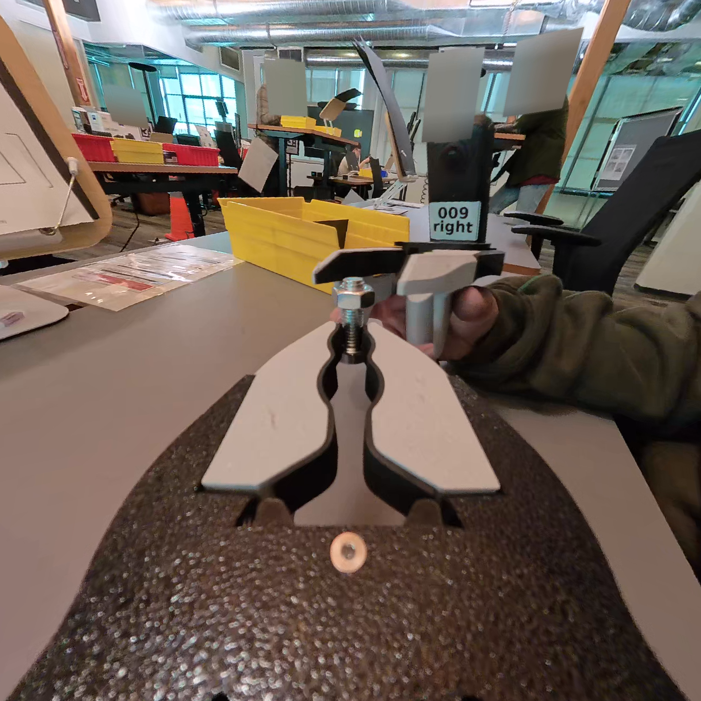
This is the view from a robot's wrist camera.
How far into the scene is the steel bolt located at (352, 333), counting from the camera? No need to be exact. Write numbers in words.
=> five inches
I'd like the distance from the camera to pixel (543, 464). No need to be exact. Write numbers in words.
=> three inches
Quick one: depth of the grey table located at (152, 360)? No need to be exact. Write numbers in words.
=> eleven inches
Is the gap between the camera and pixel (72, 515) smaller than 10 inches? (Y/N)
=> Y
